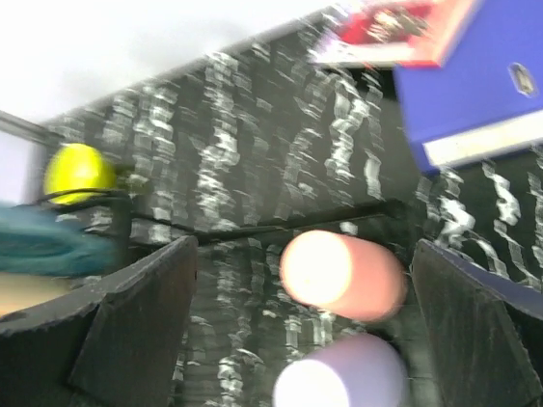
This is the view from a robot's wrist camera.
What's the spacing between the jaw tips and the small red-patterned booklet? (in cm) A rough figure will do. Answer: 42 centimeters
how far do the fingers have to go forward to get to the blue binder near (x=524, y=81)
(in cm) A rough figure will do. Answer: 24 centimeters
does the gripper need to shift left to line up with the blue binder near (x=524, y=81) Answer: Nope
